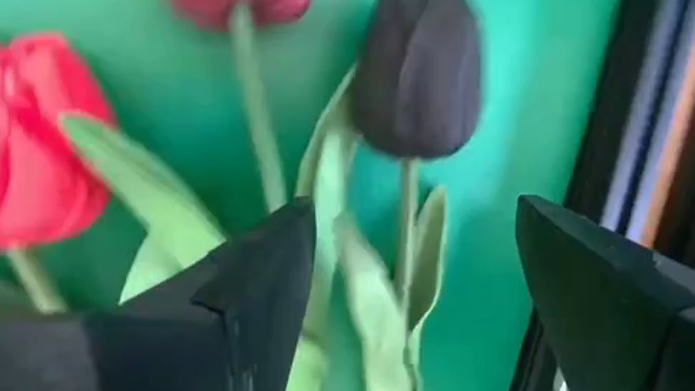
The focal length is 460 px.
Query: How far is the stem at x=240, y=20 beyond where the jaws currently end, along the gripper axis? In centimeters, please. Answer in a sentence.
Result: Counting only the direction the gripper points, the stem at x=240, y=20 is ahead of the jaw tips by 2.0 centimetres.
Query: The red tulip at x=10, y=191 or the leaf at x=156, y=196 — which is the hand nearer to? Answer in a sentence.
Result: In the comparison of the red tulip at x=10, y=191 and the leaf at x=156, y=196, the gripper's nearest is the leaf.
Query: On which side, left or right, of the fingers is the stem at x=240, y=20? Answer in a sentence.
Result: From the hand's current position, the stem at x=240, y=20 is to the left.
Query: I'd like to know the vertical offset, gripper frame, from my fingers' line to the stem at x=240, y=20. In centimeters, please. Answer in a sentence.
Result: The TCP, moving up or down in the tool frame to center on the stem at x=240, y=20, needs to go 4.3 centimetres up.
